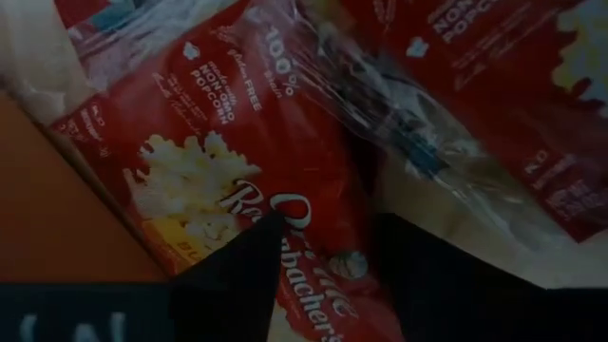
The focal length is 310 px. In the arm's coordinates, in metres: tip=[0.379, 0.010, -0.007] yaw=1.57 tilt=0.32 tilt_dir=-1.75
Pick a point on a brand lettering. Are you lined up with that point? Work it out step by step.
Brand lettering: at (297, 273)
Spot straight below the gripper: (334, 227)
Error right in the image ≈ -0.011 m
Error up in the image ≈ -0.016 m
Image right, in the arm's axes = (cos(yaw), sin(yaw)) = (cos(1.57), sin(1.57)) = (0.001, 1.000)
Image up, in the arm's axes = (-sin(yaw), cos(yaw)) = (-1.000, 0.001)
Move = error right × image right + error up × image up = -0.011 × (0.001, 1.000) + (-0.016) × (-1.000, 0.001) = (0.016, -0.011) m
Target = tip + move = (0.379, 0.010) + (0.016, -0.011) = (0.395, -0.001) m
Distance to move = √(0.016² + (-0.011)²) = 0.019 m
Lined up (within 0.02 m)? 0.019 < 0.02, so yes
